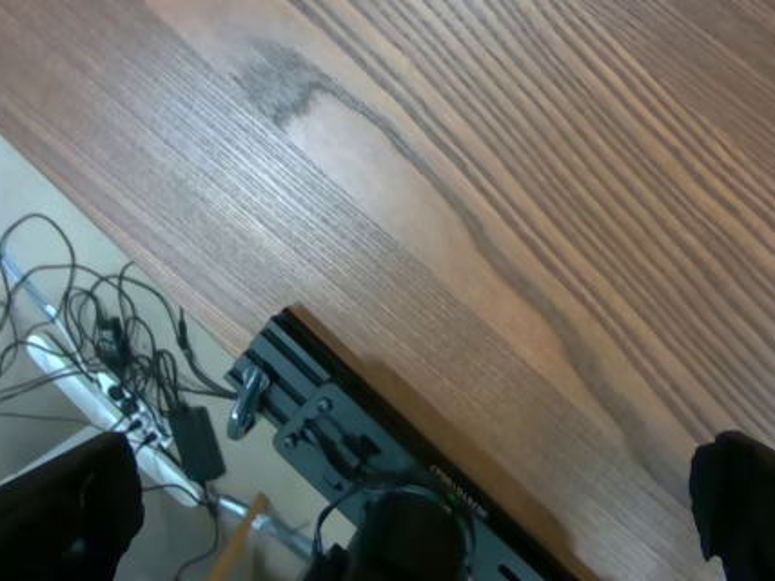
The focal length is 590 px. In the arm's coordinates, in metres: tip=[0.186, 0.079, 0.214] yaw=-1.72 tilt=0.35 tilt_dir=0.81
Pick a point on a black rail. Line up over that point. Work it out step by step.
Black rail: pixel (336, 429)
Going straight down, the gripper lands at: (551, 218)
Gap right in the picture ≈ -0.115 m
Gap up in the picture ≈ -0.131 m
Picture right, in the arm's axes = (cos(yaw), sin(yaw)) = (cos(-1.72), sin(-1.72)) = (-0.149, -0.989)
Picture up, in the arm's axes = (-sin(yaw), cos(yaw)) = (0.989, -0.149)
Move = gap right × picture right + gap up × picture up = -0.115 × (-0.149, -0.989) + (-0.131) × (0.989, -0.149) = (-0.112, 0.133) m
New position = tip + move = (0.186, 0.079) + (-0.112, 0.133) = (0.074, 0.212) m
Distance to move = √((-0.112)² + 0.133²) = 0.174 m
Lined up before the move (within 0.02 m)? 0.174 ≥ 0.02, so no
